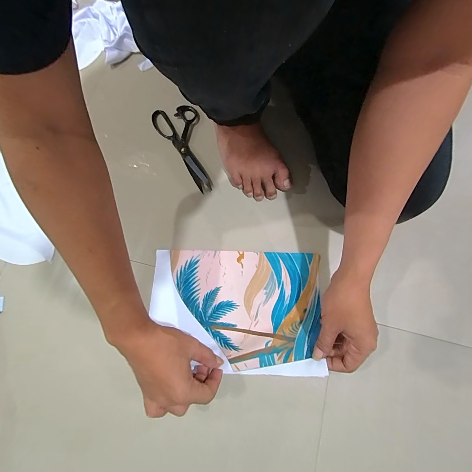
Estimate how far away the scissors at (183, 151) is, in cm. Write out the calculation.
Opposite edges: (154, 111), (211, 190)
Actual size across the line of sight ≈ 20.5 cm
Size in pixels = √((211 − 154)² + (190 − 111)²) = 97 px
Focal length ≈ 240 px
Distance = focal length × actual size / size in pixels = 240 × 20.5 / 97 = 50.7 cm
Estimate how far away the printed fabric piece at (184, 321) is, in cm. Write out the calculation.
Opposite edges: (156, 255), (327, 376)
Actual size across the line of sight ≈ 35.1 cm
Size in pixels = √((327 − 156)² + (376 − 255)²) = 209 px
Distance = focal length × actual size / size in pixels = 240 × 35.1 / 209 = 40.3 cm
